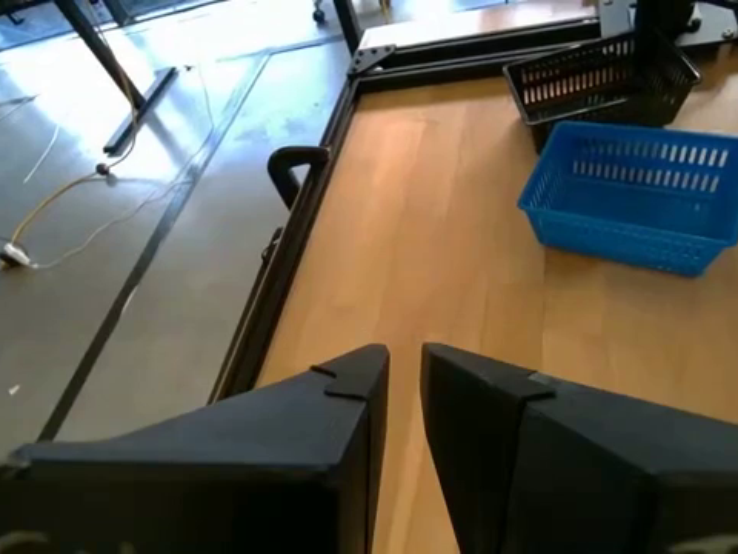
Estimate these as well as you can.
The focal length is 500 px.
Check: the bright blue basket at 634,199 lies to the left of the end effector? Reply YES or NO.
NO.

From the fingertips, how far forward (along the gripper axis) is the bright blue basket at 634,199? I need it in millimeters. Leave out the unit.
366

